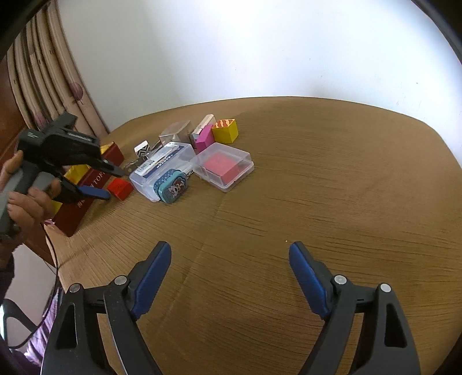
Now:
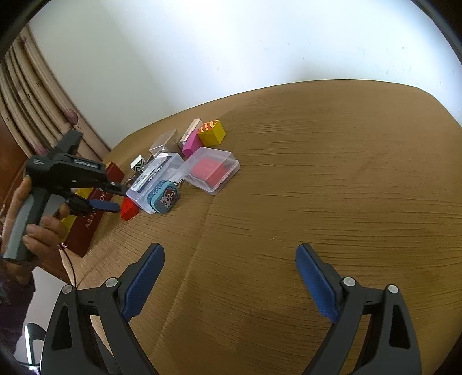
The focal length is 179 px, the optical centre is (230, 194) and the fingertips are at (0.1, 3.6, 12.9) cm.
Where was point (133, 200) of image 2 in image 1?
[136, 185]
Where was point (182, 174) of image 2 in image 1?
[192, 166]
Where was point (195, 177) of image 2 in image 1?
[210, 171]
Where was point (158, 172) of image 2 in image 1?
[168, 160]
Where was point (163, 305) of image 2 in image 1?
[163, 298]
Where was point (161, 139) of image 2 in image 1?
[173, 127]
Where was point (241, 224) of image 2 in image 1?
[253, 224]
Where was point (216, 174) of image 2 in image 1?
[231, 171]
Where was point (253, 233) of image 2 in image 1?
[265, 234]
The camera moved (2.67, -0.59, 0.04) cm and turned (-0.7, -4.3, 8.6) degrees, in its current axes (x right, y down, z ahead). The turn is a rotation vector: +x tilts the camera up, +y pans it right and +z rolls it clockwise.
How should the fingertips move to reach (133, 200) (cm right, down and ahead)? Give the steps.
Match in image 1: (136, 185)
Lens distortion: too large to triangulate
Estimated depth: about 21.7 cm
Right of the camera: about -13.2 cm
Down from the camera: about 0.9 cm
Offset = (right, down, depth) - fingertips = (-13.2, 0.9, 21.7) - (0.1, 3.6, 12.9) = (-13.3, -2.7, 8.8) cm
Between the fingers? no
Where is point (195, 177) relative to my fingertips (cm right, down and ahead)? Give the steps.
Match in image 1: (210, 171)
Lens distortion: small
Without the rotation = (210, 171) rotated by (0.7, 4.3, -8.6) degrees = (220, 171)
Parallax in x = 220 - 195 = 25 px
Pixels from centre = 220 - 230 = -10 px
Depth = (focal length * move right - pixels from centre * move ahead) / parallax = (179 * 2.67 - (-10) * 0.04) / 25 = (477.93 - (-0.4)) / 25 = 478.33 / 25 = 19.1 cm
Right of the camera = (x - centre x) * depth / focal length = (195 - 230) * 19.1 / 179 = -3.7 cm
Down from the camera = (y - centre y) * depth / focal length = (177 - 194) * 19.1 / 179 = -1.8 cm
Offset = (right, down, depth) - fingertips = (-3.7, -1.8, 19.1) - (0.1, 3.6, 12.9) = (-3.8, -5.4, 6.2) cm
Between the fingers? no
